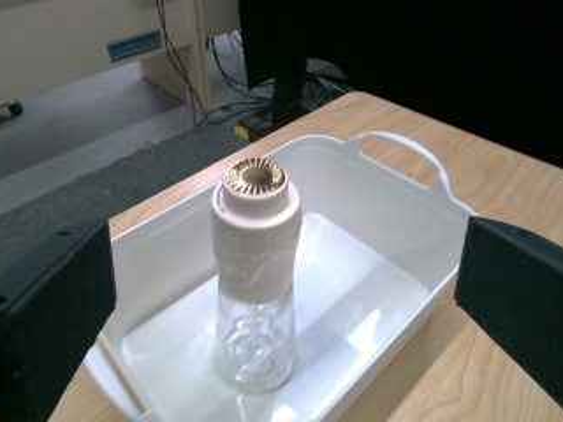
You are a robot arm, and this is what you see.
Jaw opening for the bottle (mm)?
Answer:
around 40 mm
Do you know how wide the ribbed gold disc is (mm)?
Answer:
around 28 mm
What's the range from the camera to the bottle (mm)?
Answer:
around 175 mm
